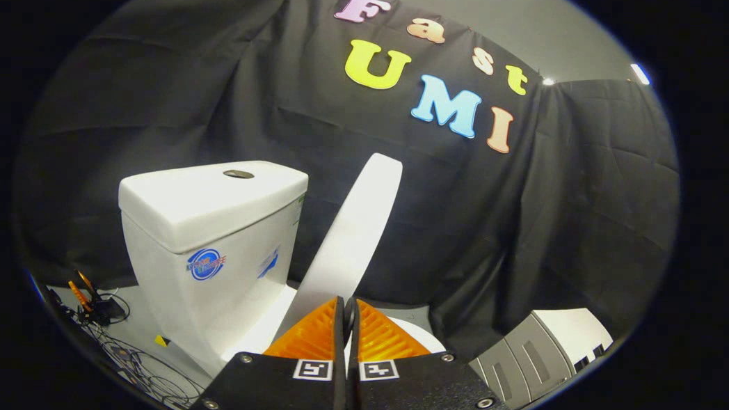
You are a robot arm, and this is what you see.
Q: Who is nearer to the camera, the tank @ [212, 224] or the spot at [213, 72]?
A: tank @ [212, 224]
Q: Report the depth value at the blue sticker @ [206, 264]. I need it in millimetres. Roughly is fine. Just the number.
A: 182
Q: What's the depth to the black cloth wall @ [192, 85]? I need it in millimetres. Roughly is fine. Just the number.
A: 568
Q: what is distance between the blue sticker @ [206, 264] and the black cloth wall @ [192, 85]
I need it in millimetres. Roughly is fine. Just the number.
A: 875
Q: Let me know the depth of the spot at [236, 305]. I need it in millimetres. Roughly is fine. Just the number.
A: 265
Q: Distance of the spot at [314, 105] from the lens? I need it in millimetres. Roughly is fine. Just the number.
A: 936
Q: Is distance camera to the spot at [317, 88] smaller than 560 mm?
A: no
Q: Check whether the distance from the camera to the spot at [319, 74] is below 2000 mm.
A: yes
